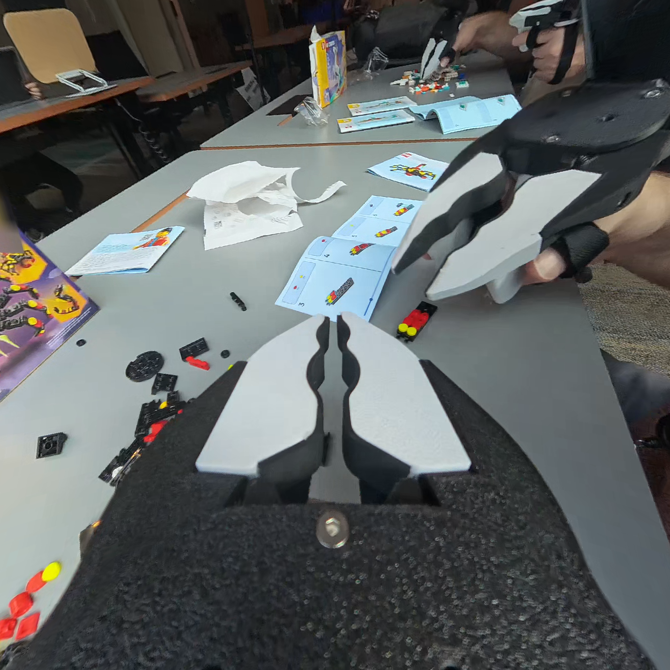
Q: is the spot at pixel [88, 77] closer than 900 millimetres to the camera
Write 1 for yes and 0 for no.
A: 0
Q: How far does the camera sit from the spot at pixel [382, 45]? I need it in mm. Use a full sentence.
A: Looking through the camera, the spot at pixel [382, 45] is about 1110 millimetres away.
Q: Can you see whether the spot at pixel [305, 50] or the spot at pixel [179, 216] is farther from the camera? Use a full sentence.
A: Given the spot at pixel [305, 50] and the spot at pixel [179, 216], the farther one from the lens is the spot at pixel [305, 50].
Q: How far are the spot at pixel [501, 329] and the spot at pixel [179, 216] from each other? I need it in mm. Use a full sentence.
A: The distance separating the spot at pixel [501, 329] and the spot at pixel [179, 216] is roughly 502 millimetres.
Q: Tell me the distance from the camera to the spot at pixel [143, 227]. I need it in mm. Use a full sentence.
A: The distance from the camera to the spot at pixel [143, 227] is 456 millimetres.
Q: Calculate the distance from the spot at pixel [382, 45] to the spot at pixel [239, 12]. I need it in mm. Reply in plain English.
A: Straight-line distance, the spot at pixel [382, 45] to the spot at pixel [239, 12]: 3963 millimetres.
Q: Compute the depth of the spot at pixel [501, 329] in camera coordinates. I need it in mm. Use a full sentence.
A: The distance from the camera to the spot at pixel [501, 329] comes out to 244 millimetres.
